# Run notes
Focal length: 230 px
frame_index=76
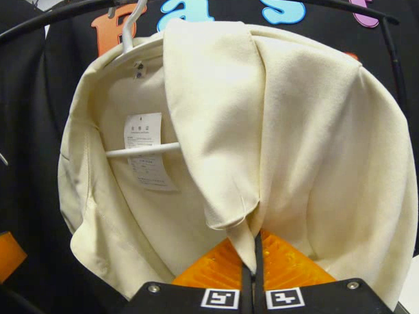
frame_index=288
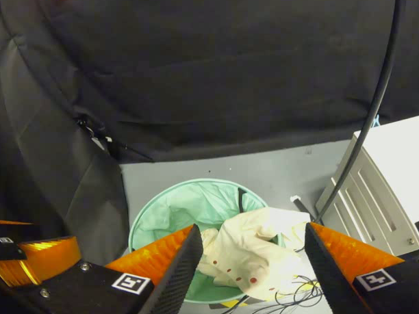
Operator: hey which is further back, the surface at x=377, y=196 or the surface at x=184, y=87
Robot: The surface at x=184, y=87 is farther.
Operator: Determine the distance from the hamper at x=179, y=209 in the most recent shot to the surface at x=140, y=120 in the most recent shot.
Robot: They're about 23.8 inches apart.
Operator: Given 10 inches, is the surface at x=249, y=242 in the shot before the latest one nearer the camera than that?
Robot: yes
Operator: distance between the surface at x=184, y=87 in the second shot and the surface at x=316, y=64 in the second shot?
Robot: That's roughly 22.5 inches.
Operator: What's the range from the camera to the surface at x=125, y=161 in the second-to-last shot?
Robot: About 9.4 inches from the camera.
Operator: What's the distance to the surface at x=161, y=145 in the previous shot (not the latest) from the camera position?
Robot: 8.0 inches, roughly.
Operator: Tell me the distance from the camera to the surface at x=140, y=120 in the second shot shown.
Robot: Around 39.7 inches.
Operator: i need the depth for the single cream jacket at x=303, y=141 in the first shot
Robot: Approximately 4.9 inches.
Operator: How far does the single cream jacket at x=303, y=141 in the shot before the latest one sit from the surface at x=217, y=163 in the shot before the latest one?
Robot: approx 2.2 inches
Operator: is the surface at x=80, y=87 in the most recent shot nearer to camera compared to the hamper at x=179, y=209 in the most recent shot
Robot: no
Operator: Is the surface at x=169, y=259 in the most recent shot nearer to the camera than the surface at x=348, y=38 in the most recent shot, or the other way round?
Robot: The surface at x=169, y=259 in the most recent shot, I think.
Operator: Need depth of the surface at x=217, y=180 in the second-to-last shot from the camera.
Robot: I'd estimate 4.6 inches.
